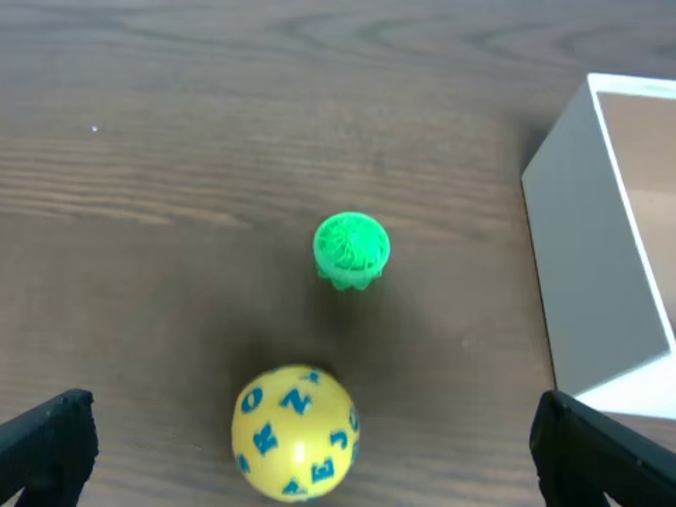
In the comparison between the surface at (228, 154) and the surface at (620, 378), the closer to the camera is the surface at (620, 378).
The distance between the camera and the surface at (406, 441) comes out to 27.5 cm.
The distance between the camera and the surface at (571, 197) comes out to 29.7 cm.
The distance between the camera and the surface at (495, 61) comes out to 46.0 cm.
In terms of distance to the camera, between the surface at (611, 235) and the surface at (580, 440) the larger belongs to the surface at (611, 235).
